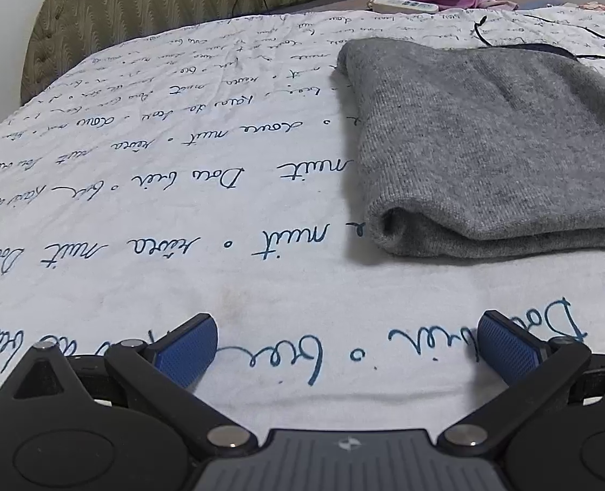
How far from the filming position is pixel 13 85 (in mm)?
700

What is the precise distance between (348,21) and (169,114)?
376 millimetres

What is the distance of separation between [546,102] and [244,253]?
0.21 meters

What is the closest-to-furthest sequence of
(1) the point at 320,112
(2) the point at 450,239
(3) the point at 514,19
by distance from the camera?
(2) the point at 450,239 → (1) the point at 320,112 → (3) the point at 514,19

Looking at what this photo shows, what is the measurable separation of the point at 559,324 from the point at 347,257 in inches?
3.77

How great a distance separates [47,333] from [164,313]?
63 mm

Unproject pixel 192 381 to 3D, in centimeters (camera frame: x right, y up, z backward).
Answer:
(-3.8, -4.6, -12.8)

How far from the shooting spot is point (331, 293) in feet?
0.54

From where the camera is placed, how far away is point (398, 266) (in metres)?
0.17

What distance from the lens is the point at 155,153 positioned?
288 mm

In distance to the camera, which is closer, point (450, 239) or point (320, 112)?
point (450, 239)

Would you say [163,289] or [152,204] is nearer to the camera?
[163,289]

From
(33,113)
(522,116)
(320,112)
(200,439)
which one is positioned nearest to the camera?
(200,439)

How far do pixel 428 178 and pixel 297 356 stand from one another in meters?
0.09

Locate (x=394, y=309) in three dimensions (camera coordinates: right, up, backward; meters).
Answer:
(0.036, -0.025, -0.155)

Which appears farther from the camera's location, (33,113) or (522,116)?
(33,113)

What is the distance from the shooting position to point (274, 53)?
0.46m

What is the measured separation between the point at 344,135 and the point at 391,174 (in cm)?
11.0

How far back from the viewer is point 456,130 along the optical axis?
19.9cm

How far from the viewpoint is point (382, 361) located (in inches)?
5.44

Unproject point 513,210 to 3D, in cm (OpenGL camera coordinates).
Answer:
(9.3, 1.4, -16.1)

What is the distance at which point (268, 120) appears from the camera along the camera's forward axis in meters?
0.30

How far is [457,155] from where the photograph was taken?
19.1 cm
